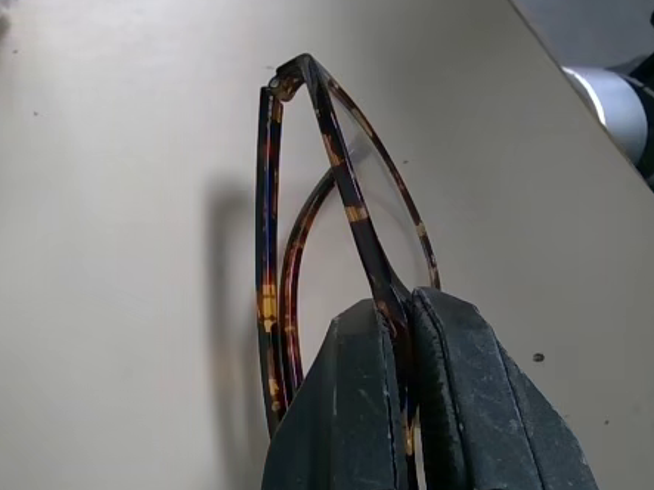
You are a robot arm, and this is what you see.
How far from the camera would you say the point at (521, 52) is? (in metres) Maybe 0.193 metres.
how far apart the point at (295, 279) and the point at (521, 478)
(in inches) About 3.4 inches, straight-line.
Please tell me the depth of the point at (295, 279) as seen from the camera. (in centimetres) The depth is 14.0 centimetres.
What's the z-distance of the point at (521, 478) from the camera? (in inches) I'd estimate 2.4 inches.
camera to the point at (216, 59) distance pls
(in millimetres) Looks like 173 millimetres.
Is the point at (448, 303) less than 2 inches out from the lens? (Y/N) N
